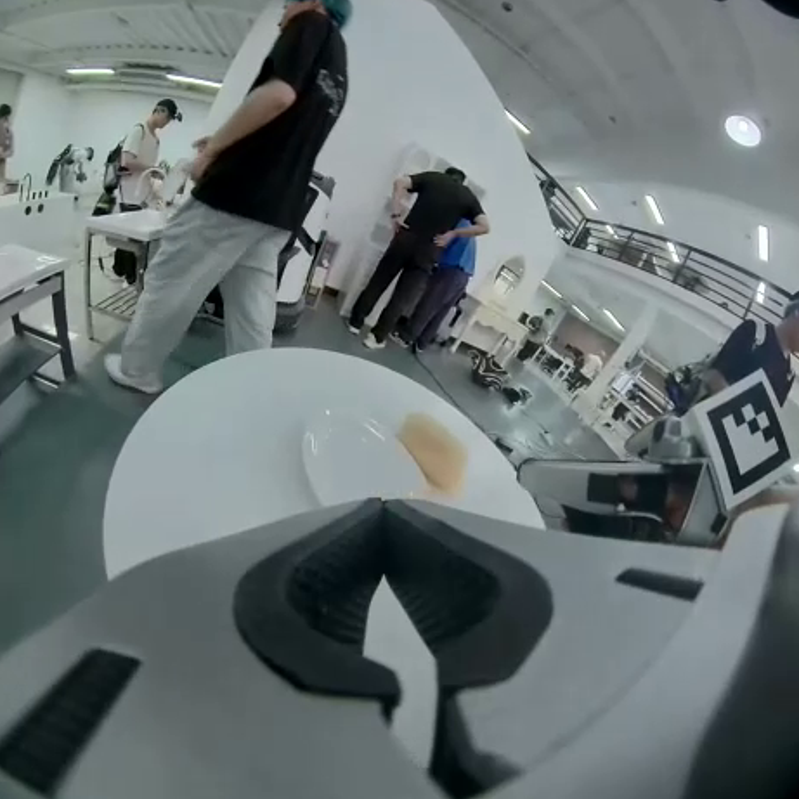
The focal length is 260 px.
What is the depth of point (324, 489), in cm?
24.0
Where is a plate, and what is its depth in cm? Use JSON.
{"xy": [350, 453], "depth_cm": 29.2}
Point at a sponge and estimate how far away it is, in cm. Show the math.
Position in the image: (434, 453)
Endpoints: (411, 413), (461, 488)
Apparent span = √((461 - 411)² + (488 - 413)²) = 90 px
Physical span ≈ 11.0 cm
Depth = focal length × physical span / apparent span = 260 × 11.0 / 90 = 31.8 cm
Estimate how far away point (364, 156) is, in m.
2.151
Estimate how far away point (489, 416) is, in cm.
218.4
